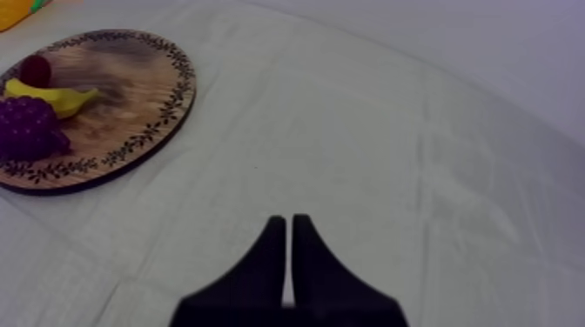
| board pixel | (131, 104) |
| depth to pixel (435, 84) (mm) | 540 |
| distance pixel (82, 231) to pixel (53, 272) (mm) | 48 |
